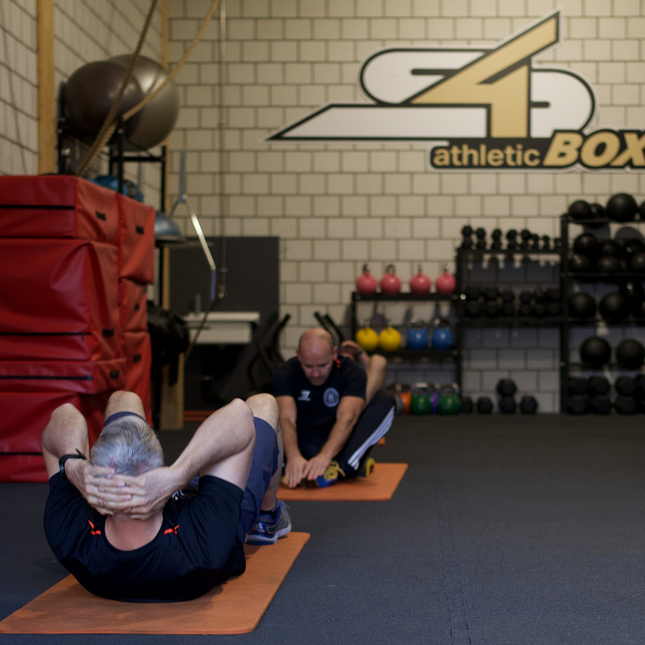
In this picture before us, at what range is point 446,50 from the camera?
797cm

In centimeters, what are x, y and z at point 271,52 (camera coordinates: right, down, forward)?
(-53, -278, 799)

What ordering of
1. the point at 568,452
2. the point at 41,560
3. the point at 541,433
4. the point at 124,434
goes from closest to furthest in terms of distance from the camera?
the point at 124,434
the point at 41,560
the point at 568,452
the point at 541,433

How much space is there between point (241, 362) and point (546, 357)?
10.3 ft

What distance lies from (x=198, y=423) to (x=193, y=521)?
519 centimetres

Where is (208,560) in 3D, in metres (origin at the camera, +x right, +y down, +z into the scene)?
(-0.30, 0.63, 2.06)

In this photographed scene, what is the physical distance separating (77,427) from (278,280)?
5858mm

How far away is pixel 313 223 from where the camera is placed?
8.04 metres

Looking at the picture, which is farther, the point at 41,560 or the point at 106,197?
the point at 106,197

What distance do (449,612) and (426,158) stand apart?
632cm

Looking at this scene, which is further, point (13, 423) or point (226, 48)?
point (226, 48)

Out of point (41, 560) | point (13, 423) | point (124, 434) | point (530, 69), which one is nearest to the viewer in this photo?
point (124, 434)

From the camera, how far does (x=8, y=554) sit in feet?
9.23

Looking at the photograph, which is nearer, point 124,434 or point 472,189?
point 124,434

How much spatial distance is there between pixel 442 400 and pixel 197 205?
318 centimetres

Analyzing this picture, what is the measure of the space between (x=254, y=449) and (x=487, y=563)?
93cm

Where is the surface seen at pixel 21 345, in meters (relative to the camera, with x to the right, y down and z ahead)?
(-1.59, 0.12, 4.10)

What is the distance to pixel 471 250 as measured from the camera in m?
7.66

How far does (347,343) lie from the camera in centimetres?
520

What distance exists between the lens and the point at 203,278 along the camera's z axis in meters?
7.92

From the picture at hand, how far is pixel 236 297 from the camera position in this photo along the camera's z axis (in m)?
7.97

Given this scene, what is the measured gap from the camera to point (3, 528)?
318 centimetres

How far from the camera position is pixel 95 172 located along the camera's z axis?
616cm
